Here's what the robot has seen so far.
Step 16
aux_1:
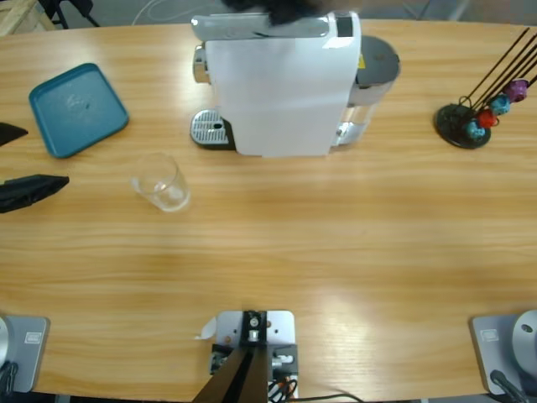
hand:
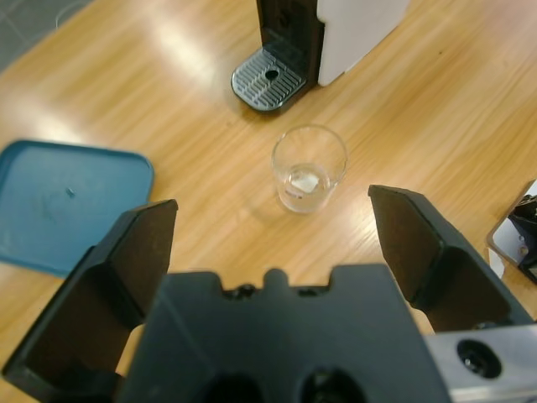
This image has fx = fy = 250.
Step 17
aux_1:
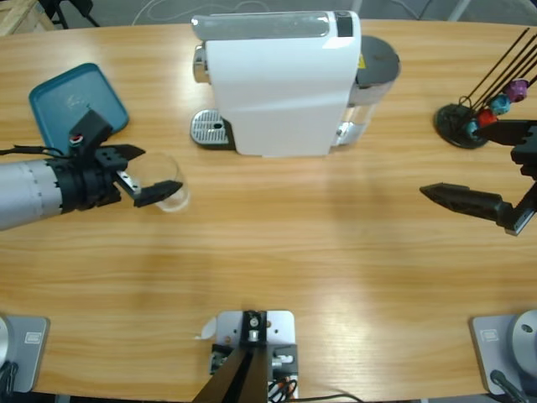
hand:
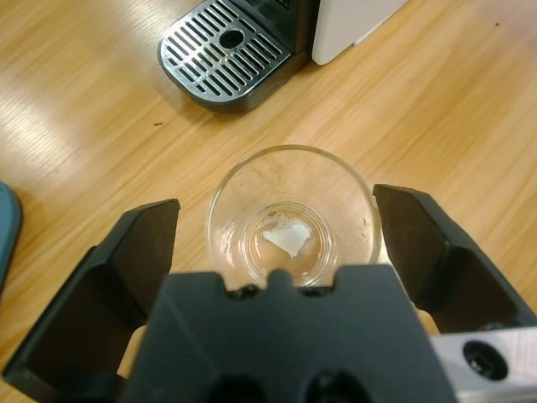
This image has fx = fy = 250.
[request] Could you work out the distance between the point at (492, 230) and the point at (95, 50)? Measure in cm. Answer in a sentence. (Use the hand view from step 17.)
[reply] The vector from the point at (492, 230) to the point at (95, 50) has a length of 35.2 centimeters.
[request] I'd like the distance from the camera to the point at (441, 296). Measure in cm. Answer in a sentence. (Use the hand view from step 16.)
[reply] The photo places the point at (441, 296) at a depth of 7.9 centimeters.
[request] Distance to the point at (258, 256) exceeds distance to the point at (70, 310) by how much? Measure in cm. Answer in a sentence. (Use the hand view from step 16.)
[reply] The front-to-back separation from the point at (70, 310) back to the point at (258, 256) is 23.4 centimeters.
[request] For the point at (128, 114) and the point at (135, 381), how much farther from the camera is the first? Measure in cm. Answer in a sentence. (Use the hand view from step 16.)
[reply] Seen from the camera, the point at (128, 114) lies further off than the point at (135, 381) by about 31.4 centimeters.
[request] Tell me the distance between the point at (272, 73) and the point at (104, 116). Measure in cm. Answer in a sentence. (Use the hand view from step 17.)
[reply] The real-world distance between the point at (272, 73) and the point at (104, 116) is approximately 13.9 centimeters.
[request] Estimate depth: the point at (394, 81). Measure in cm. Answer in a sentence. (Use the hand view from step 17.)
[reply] The estimated depth of the point at (394, 81) from the camera is 21.5 centimeters.
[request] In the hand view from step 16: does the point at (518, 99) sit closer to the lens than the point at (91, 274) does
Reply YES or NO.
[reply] NO
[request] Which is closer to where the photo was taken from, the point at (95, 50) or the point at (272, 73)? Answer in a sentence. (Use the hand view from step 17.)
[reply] The nearer to the camera, of the point at (95, 50) and the point at (272, 73), is the point at (272, 73).
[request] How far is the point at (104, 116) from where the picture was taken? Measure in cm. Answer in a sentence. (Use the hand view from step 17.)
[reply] The range from the camera to the point at (104, 116) is 20.9 centimeters.
